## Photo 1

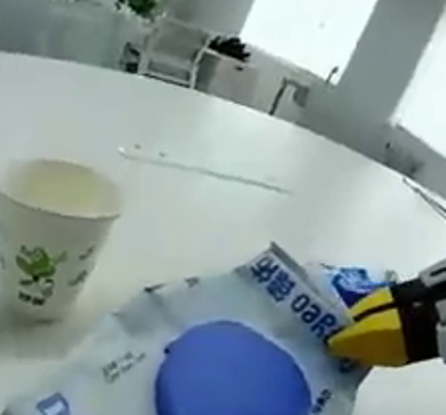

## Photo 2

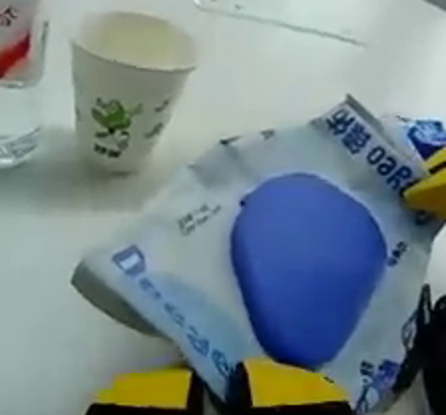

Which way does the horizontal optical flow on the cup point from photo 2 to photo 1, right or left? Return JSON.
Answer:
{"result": "left"}
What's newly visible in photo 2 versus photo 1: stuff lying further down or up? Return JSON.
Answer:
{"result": "down"}
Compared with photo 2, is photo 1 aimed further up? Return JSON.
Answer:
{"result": "yes"}
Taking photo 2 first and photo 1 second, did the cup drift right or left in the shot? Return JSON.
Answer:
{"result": "left"}
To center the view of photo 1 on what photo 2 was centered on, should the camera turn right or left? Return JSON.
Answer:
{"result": "left"}
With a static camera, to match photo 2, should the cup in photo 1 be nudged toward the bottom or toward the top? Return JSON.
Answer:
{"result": "toward the top"}
